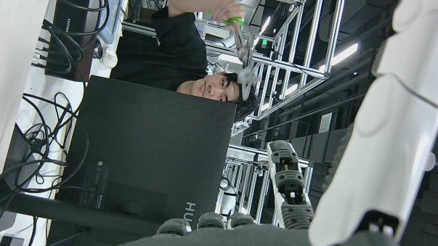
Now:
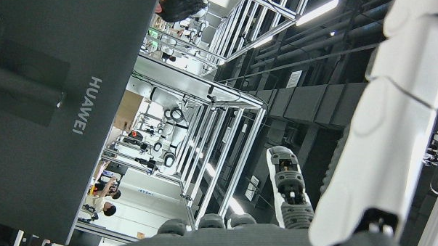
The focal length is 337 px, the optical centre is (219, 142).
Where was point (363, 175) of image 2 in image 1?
on the gripper
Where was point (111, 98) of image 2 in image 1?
hidden
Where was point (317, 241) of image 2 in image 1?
on the gripper
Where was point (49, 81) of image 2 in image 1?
[150, 212]
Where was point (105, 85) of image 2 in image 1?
[198, 208]
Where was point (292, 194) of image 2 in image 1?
on the gripper
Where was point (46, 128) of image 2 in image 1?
out of view
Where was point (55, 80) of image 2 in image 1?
[155, 210]
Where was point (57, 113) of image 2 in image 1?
hidden
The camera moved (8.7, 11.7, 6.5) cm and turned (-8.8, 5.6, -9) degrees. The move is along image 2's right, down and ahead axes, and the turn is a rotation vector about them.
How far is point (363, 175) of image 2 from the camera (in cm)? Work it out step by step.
Same point in image 1: it moves with the camera, so can't triangulate
Depth ≈ 7.6 cm
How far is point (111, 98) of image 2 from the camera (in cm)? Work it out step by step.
Same point in image 1: hidden, so can't triangulate
Depth ≈ 61.2 cm
